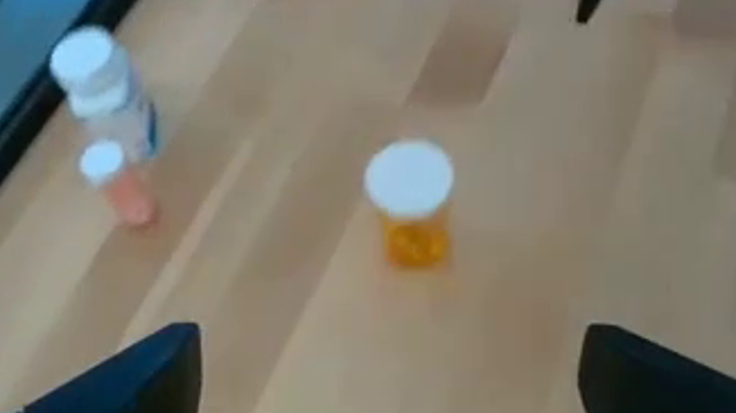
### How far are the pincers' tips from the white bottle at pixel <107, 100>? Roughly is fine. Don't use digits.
Fifteen inches

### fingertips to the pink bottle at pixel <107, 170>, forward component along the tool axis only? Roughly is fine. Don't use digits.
Twelve inches

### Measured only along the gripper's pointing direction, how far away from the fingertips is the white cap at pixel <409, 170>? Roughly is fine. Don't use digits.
Eleven inches

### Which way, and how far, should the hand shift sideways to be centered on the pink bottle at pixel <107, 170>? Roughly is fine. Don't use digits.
Five inches left

